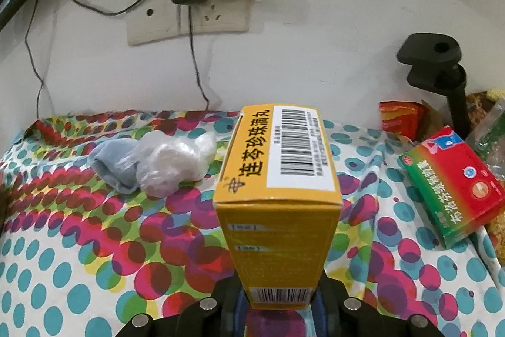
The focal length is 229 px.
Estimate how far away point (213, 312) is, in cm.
7.2
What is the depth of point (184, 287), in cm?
13.0
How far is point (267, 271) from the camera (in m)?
0.070
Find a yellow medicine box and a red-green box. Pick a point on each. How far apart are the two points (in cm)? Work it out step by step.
Yellow medicine box: pixel (280, 192), depth ≈ 5.1 cm
Red-green box: pixel (454, 192), depth ≈ 15.6 cm
Gap across the image ≈ 15.3 cm
Depth gap = 15.6 - 5.1 = 10.5 cm
Total distance = sqrt(gap across the image^2 + depth gap^2) = sqrt(15.3^2 + 10.5^2) = 18.6 cm
